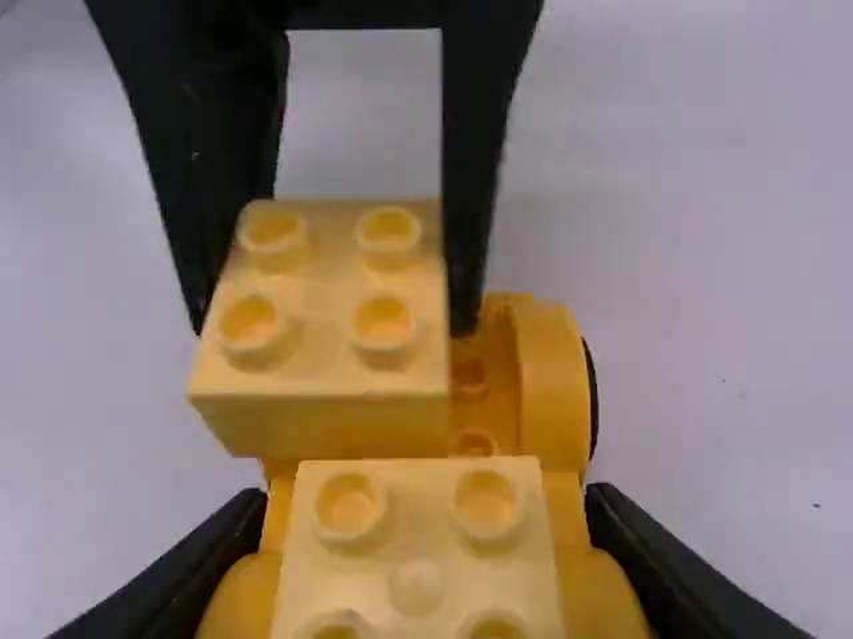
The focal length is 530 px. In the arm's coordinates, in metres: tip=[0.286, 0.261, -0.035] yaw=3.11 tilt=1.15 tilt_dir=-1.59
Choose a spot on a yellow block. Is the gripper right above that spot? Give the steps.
Yellow block: pixel (324, 362)
Spot straight below the gripper: (431, 516)
Error right in the picture ≈ -0.011 m
Error up in the picture ≈ 0.004 m
Picture right, in the arm's axes = (cos(yaw), sin(yaw)) = (cos(3.11), sin(3.11)) = (-1.000, 0.032)
Picture up, in the arm's axes = (-sin(yaw), cos(yaw)) = (-0.032, -1.000)
Move = error right × picture right + error up × picture up = -0.011 × (-1.000, 0.032) + 0.004 × (-0.032, -1.000) = (0.011, -0.004) m
Goal = tip + move = (0.286, 0.261) + (0.011, -0.004) = (0.297, 0.257) m
Distance to move = √(0.011² + (-0.004)²) = 0.012 m
Lined up (within 0.02 m)? 0.012 < 0.02, so yes
